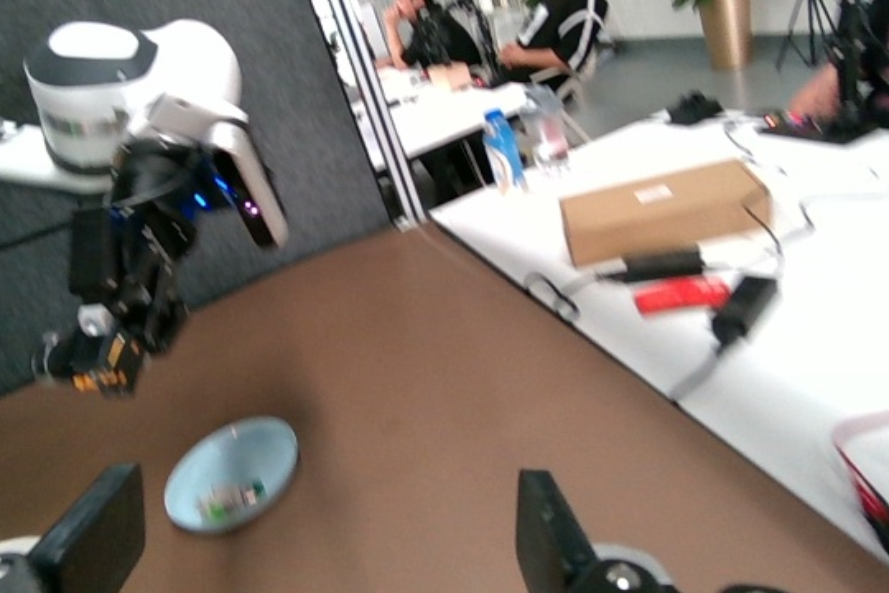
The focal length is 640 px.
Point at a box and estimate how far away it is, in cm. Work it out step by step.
Pixel: (677, 210)
Edges: (565, 234), (766, 190)
Size in the image = sqrt((766 - 565)**2 + (234 - 190)**2) = 206 px
True size ~ 29.7 cm
Depth = focal length * true size / size in the image = 640 * 29.7 / 206 = 92.3 cm
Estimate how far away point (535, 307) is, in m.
0.97
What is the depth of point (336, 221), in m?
1.48
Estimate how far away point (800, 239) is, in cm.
89.6
